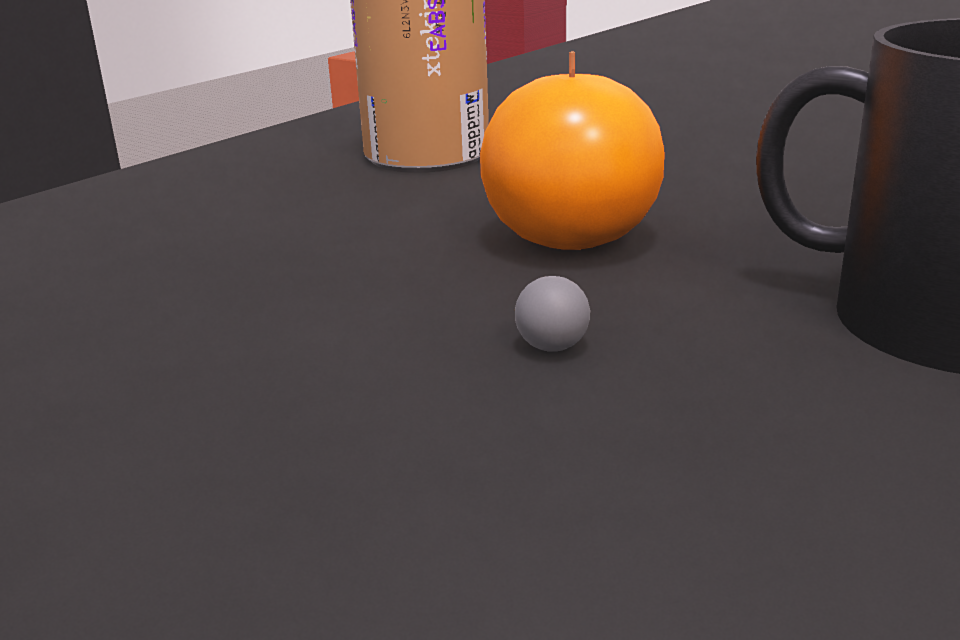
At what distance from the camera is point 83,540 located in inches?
10.07

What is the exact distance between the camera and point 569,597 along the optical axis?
23.0 cm

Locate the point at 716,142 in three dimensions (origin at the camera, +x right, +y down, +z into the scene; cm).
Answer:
(14.1, -10.6, 57.6)

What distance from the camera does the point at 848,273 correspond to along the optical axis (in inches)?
13.66

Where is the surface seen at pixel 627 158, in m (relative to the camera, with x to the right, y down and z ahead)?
(0.059, -0.065, 0.389)

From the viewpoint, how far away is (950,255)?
30.5 centimetres

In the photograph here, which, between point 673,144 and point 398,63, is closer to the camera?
point 398,63

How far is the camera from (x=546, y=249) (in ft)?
1.414

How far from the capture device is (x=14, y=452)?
29.6 centimetres

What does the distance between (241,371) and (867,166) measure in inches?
8.89

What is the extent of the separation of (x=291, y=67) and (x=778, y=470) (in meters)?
5.847

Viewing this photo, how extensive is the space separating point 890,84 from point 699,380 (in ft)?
0.368

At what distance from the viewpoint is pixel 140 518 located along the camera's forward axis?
26.3 centimetres

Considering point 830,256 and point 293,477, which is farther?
point 830,256

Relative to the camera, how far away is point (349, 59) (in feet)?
10.277

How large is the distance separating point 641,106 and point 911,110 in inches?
4.89

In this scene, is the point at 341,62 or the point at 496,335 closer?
the point at 496,335

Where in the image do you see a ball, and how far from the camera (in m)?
[552, 313], 0.327 m
